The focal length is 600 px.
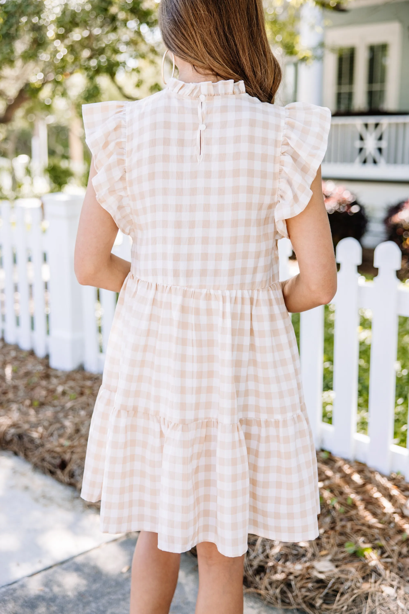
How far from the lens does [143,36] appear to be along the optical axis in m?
5.10

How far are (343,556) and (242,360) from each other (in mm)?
1268

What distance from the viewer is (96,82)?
5.06 meters

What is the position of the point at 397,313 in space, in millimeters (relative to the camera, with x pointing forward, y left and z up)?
(2928, -942, -33)

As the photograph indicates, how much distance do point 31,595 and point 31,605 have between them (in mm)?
58

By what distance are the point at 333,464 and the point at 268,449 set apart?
5.66ft

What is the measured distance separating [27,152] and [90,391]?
30577 mm

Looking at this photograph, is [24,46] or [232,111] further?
[24,46]

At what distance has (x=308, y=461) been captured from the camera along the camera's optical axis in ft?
5.04

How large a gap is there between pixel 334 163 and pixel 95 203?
1050 cm

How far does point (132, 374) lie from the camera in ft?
5.11

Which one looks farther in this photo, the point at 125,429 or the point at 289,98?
the point at 289,98

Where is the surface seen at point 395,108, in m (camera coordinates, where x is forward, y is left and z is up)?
(11.67, -3.72, 3.87)

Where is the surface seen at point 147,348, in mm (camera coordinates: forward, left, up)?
(1557, 149, -108)

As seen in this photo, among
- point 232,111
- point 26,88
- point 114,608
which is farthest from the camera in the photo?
point 26,88

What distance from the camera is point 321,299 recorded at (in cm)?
155

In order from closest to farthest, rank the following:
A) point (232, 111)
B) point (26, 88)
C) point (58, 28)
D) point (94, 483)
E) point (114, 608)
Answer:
point (232, 111) < point (94, 483) < point (114, 608) < point (58, 28) < point (26, 88)

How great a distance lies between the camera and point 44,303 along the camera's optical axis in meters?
4.65

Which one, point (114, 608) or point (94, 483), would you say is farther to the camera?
point (114, 608)

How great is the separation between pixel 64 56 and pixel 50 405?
289 centimetres

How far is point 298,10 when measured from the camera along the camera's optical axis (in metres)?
6.52

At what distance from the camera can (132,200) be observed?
1.49m

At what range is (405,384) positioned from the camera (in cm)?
434
